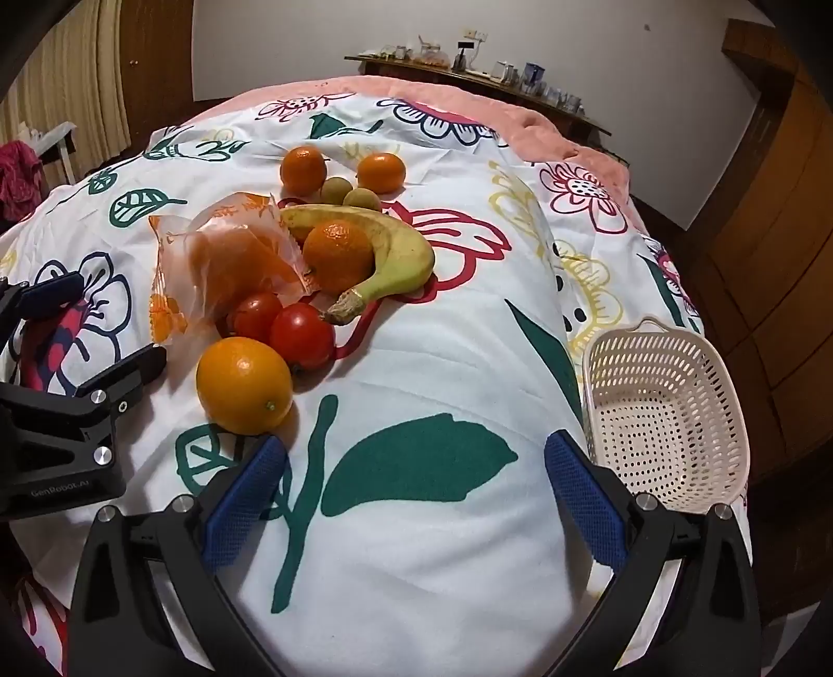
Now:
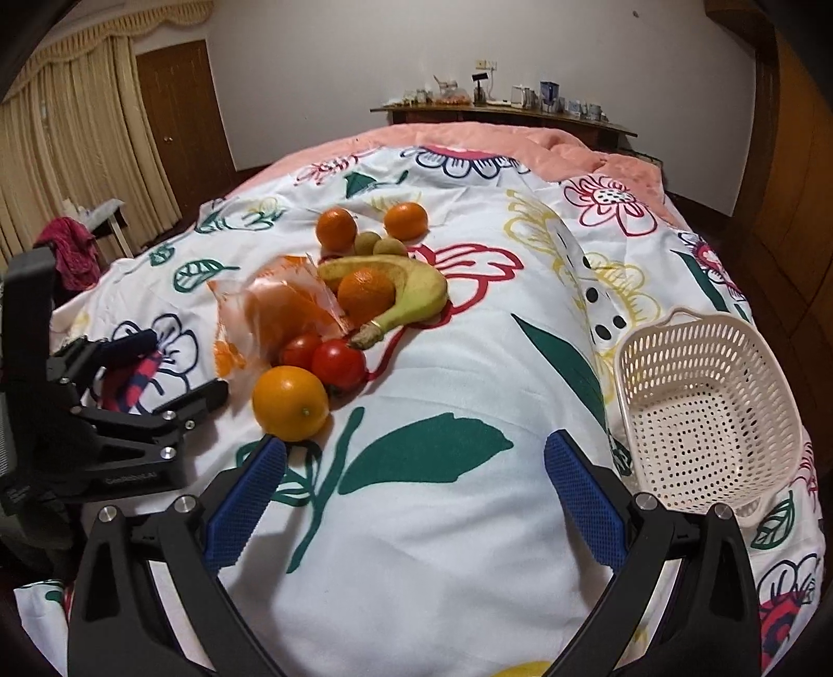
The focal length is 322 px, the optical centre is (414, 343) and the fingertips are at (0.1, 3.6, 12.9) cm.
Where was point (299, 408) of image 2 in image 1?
[262, 401]
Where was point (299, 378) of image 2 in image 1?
[258, 357]
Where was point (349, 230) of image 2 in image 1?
[318, 173]
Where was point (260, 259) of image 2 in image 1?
[212, 194]
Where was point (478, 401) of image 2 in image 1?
[476, 400]
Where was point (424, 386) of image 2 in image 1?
[412, 375]
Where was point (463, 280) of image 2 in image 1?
[447, 252]
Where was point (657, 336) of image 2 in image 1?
[624, 339]
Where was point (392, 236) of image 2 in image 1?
[364, 186]
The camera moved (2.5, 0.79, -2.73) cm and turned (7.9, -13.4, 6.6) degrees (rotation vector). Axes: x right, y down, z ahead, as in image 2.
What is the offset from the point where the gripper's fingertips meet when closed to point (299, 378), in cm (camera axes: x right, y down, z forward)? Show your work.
Same point in image 1: (258, 357)
Lens distortion: small
With the camera's turn undone = (258, 357) rotated by (-7.9, 13.4, -6.6) degrees = (346, 412)
Disparity in x = 346 - 299 = 47 px
Pixels from centre = 346 - 414 = -68 px
Depth = (focal length × move right - pixels from centre × move ahead) / disparity = (322 × 2.5 - (-68) × (-2.73)) / 47 = (805 - 185.64) / 47 = 619.36 / 47 = 13.2 cm
Right of the camera ≈ -5.0 cm
Down from the camera ≈ 1.5 cm
Offset = (right, down, depth) - fingertips = (-5.0, 1.5, 13.2) - (0.1, 3.6, 12.9) = (-5.1, -2.1, 0.3) cm
Would closing now pinch that exact spot? no
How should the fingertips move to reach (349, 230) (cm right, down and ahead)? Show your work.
Same point in image 1: (318, 173)
Lens distortion: too large to triangulate
Depth ≈ 26.4 cm
Right of the camera ≈ -5.7 cm
Down from the camera ≈ -9.9 cm
Offset = (right, down, depth) - fingertips = (-5.7, -9.9, 26.4) - (0.1, 3.6, 12.9) = (-5.8, -13.5, 13.5) cm
Would closing now pinch that exact spot? no
